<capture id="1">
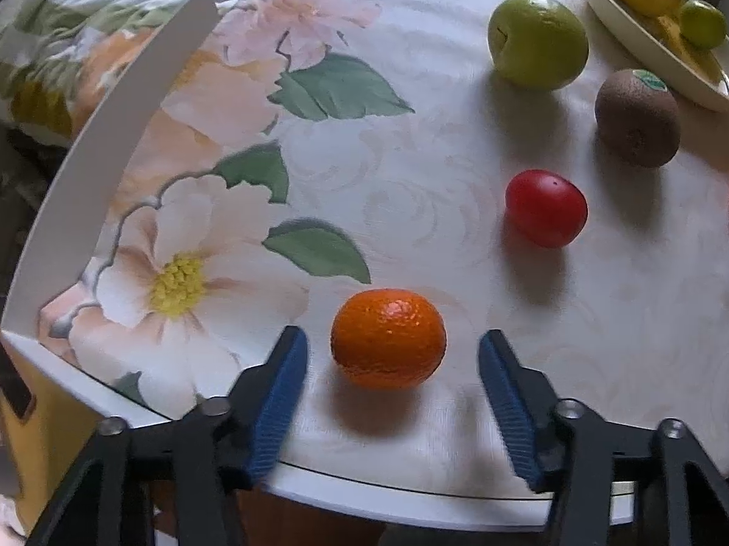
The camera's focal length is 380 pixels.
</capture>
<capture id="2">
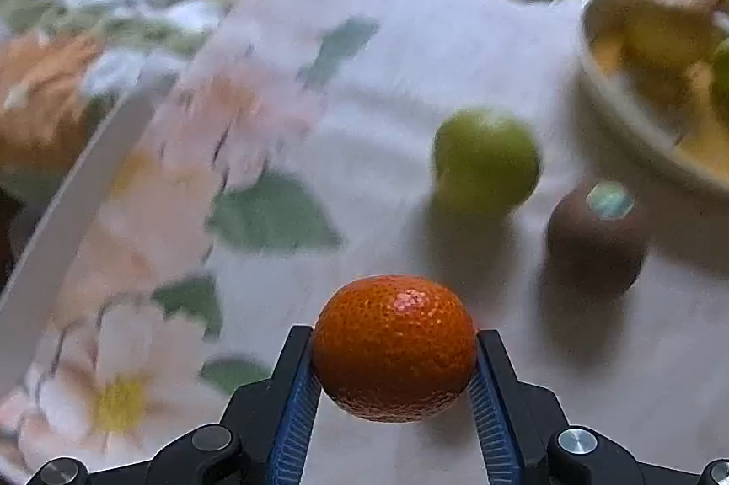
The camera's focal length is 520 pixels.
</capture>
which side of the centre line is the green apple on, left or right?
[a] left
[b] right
[b]
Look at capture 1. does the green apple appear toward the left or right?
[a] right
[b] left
[a]
